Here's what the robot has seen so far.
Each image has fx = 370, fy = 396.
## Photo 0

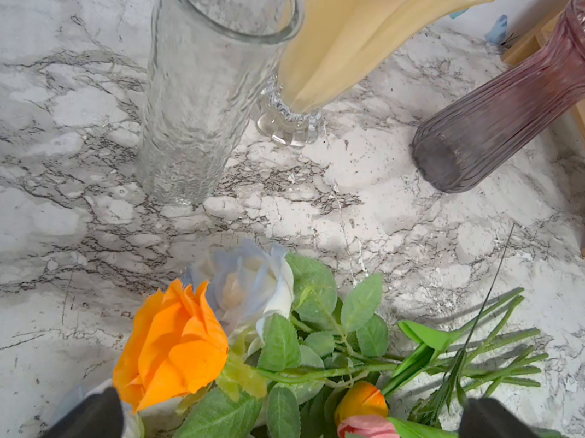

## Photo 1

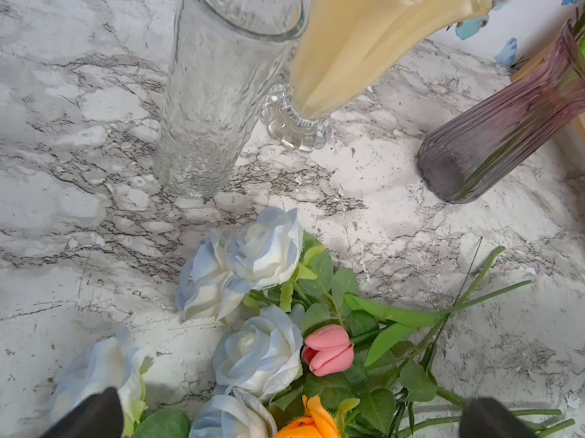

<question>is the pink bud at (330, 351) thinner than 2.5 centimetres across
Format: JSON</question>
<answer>{"result": false}</answer>
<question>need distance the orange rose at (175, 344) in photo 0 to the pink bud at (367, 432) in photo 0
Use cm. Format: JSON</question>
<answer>{"result_cm": 13.8}</answer>
